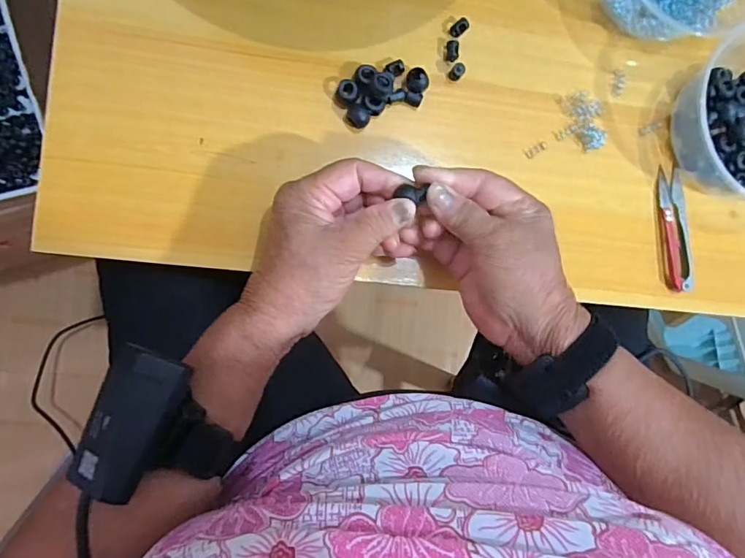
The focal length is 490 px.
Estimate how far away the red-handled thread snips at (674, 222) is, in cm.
39.5
